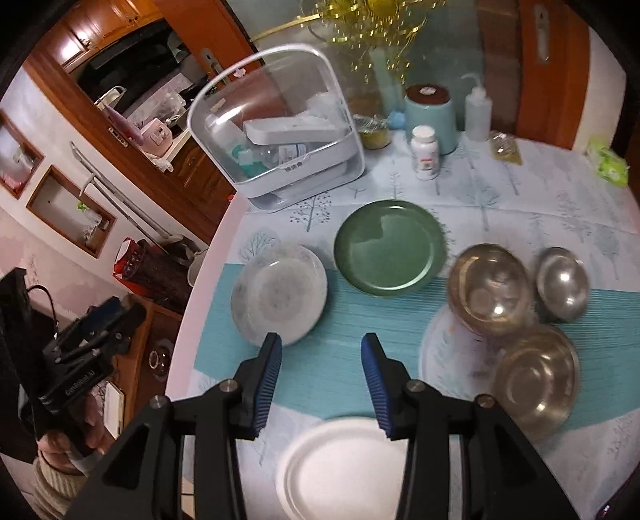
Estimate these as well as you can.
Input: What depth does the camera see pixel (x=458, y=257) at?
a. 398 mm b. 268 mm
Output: b
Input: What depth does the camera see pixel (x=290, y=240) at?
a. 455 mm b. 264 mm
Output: a
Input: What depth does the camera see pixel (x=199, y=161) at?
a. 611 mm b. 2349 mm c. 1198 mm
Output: c
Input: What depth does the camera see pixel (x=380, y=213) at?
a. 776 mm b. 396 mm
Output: b
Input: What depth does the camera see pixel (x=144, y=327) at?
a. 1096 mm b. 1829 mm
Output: a
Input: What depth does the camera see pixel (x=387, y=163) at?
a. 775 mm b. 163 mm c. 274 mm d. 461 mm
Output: d
